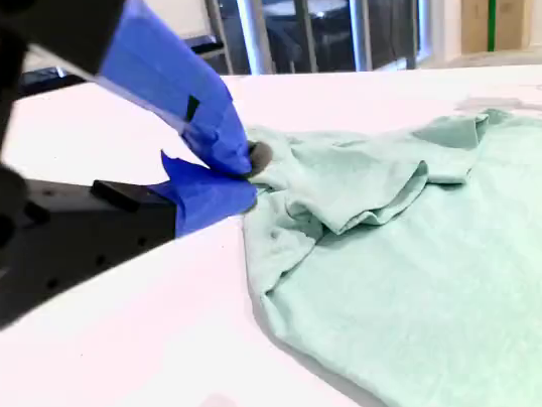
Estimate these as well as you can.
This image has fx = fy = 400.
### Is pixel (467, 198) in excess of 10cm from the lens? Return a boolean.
true

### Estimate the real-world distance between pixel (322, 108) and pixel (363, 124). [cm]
Straight line: 7.5cm.

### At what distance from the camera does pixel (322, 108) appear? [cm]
It's about 36.6cm away.

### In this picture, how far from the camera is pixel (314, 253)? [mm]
It's roughly 159mm from the lens.

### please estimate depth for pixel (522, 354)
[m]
Maybe 0.103m.

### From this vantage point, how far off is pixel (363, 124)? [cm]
Somewhere near 30.0cm.

